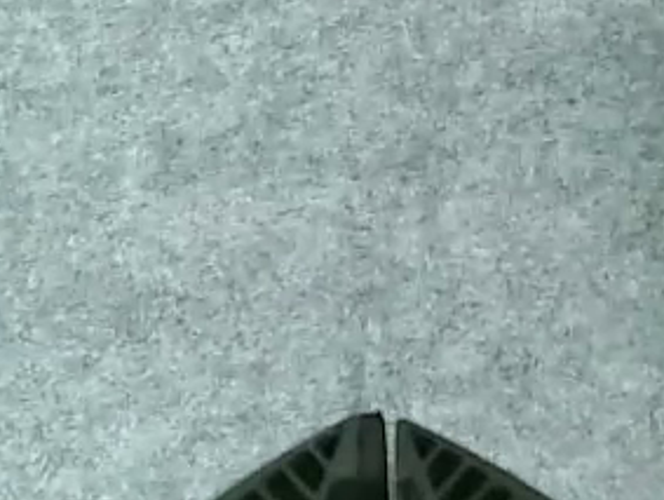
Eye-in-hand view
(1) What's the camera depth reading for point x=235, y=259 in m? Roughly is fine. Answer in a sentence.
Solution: The camera is separated from point x=235, y=259 by 0.30 m.
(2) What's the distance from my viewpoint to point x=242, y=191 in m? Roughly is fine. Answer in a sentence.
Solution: The estimated depth of point x=242, y=191 from the camera is 0.30 m.
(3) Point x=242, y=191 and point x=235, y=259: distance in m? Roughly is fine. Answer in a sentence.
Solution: Measured point to point, point x=242, y=191 and point x=235, y=259 are 0.02 m apart.
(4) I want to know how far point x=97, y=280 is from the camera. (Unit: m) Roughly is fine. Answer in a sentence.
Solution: From the lens, point x=97, y=280 is about 0.31 m away.
